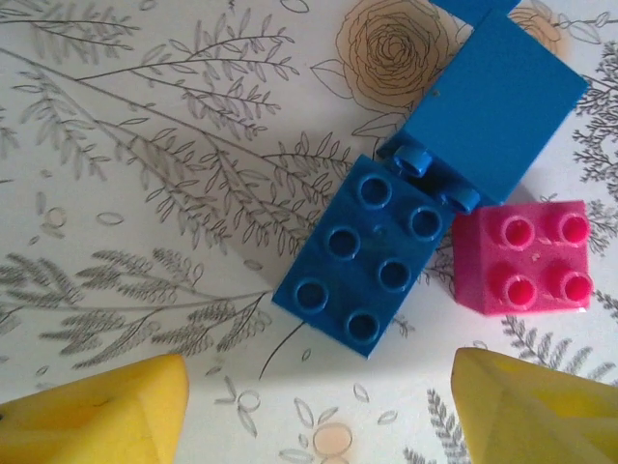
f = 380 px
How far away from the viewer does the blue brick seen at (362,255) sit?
10.1 cm.
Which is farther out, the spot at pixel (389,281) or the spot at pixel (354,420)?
The spot at pixel (354,420).
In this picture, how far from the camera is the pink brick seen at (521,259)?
10.5 cm.
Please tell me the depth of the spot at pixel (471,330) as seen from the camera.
12.5 cm.
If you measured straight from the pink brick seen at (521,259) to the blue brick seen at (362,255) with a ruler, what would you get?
4.6 cm.
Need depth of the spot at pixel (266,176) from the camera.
12.1 cm.
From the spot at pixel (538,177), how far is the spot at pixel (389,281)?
6.8 cm.
